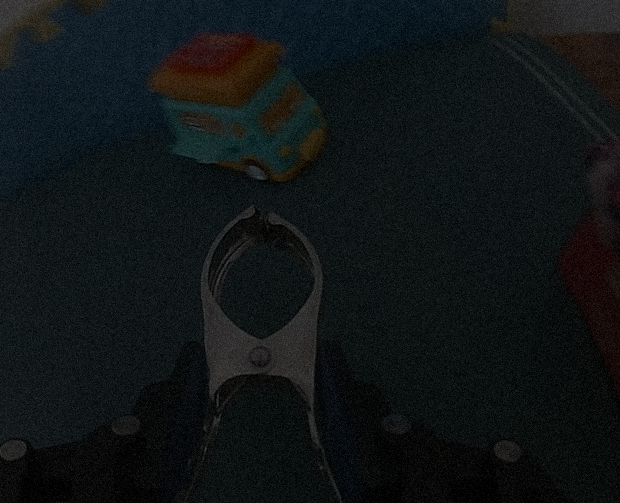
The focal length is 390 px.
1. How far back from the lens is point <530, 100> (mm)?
Depth: 207 millimetres.
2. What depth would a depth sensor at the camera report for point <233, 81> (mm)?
Close to 162 millimetres.
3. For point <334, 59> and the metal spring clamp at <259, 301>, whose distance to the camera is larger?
Point <334, 59> is more distant.
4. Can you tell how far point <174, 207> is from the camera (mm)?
215 millimetres, roughly.
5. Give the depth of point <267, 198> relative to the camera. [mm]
Estimated at 203 millimetres.
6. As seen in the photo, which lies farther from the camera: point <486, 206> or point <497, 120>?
Looks like point <497, 120>.
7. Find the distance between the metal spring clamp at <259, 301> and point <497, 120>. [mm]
I'd say 172 millimetres.
